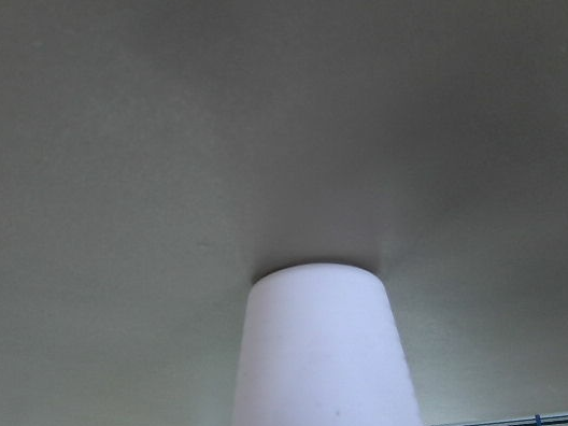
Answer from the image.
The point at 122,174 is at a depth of five inches.
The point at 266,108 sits five inches from the camera.
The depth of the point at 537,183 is six inches.
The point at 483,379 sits seventeen inches from the camera.
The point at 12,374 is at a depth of fourteen inches.
